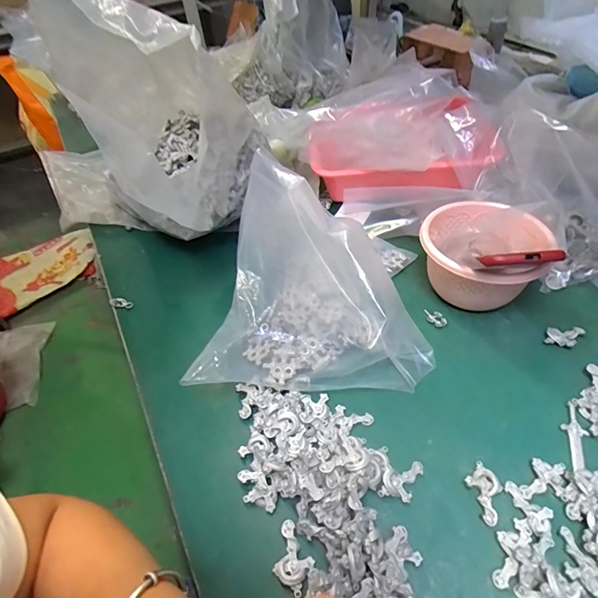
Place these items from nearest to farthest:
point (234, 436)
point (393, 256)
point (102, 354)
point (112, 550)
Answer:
point (112, 550) < point (234, 436) < point (393, 256) < point (102, 354)

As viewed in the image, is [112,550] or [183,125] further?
[183,125]

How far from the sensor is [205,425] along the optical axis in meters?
0.419

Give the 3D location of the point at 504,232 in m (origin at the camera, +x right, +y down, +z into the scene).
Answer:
(0.268, -0.087, 0.510)

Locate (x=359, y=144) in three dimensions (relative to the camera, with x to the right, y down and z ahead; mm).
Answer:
(93, -238, 600)

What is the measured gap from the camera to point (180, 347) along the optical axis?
49.6cm

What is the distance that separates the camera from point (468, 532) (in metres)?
0.331

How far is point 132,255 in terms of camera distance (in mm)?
633

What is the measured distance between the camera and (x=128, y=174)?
460 mm

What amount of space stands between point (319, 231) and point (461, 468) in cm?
31.0

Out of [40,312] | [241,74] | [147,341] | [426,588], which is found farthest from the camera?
[40,312]

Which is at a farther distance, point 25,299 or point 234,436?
point 25,299

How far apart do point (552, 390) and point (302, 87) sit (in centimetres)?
78.8

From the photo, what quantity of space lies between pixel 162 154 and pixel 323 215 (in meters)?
0.298

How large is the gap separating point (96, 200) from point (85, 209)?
0.042 metres

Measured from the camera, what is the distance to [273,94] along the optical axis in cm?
88.0

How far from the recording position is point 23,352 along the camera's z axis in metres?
1.511

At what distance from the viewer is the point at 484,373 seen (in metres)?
0.442

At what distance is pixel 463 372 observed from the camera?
0.444 m

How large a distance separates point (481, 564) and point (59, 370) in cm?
144.6

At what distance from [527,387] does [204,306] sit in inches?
16.20

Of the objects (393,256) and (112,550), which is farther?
(393,256)

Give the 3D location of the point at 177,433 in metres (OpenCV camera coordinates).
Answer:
(-0.129, 0.143, 0.417)
